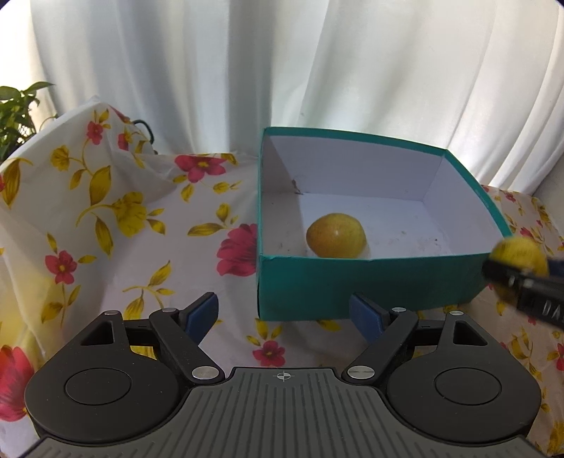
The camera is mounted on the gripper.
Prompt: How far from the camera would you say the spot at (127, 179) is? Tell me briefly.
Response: Close to 30.9 centimeters.

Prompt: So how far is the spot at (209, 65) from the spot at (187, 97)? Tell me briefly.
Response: Close to 7.3 centimeters.

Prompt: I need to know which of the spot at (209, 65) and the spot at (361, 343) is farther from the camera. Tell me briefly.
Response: The spot at (209, 65), I'd say.

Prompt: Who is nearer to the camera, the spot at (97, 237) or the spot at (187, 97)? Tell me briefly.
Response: The spot at (97, 237), it seems.

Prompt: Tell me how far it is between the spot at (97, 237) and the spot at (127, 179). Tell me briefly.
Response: approx 9.2 centimeters

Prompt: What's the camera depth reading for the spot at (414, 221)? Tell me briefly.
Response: That's 37.6 centimeters.

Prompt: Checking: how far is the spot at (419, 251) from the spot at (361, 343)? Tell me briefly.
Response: Best guess: 16.8 centimeters.

